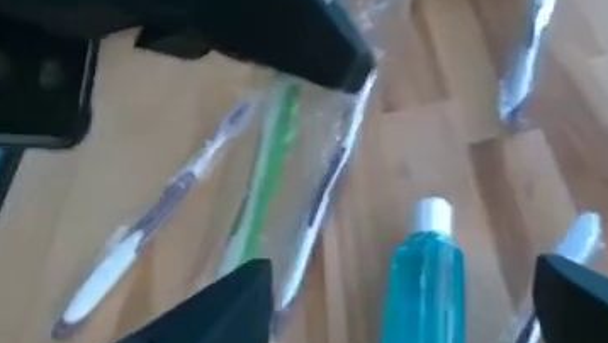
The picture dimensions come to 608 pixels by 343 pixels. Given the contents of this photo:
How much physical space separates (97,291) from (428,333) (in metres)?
0.19

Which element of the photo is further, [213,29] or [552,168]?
[552,168]

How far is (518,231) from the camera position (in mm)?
264

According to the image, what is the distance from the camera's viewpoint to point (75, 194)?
38.2 cm

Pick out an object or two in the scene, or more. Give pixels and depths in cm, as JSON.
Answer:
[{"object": "small teal bottle", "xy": [427, 308], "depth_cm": 23.8}]

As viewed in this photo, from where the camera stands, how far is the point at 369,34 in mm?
128

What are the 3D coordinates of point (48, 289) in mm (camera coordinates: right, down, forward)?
(-149, 69, 335)

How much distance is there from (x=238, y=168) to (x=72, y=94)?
17.1 centimetres

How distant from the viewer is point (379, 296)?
0.27 metres

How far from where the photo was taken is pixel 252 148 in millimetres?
359

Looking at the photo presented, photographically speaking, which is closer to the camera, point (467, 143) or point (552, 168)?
point (552, 168)

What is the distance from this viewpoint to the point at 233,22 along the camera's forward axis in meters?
0.12

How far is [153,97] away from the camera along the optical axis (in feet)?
1.39

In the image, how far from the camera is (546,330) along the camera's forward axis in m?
0.10

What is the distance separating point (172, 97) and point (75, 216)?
109 mm

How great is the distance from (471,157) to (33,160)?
314 mm

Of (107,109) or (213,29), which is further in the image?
(107,109)

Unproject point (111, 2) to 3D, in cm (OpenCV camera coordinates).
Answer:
(-4.5, -4.0, 13.5)
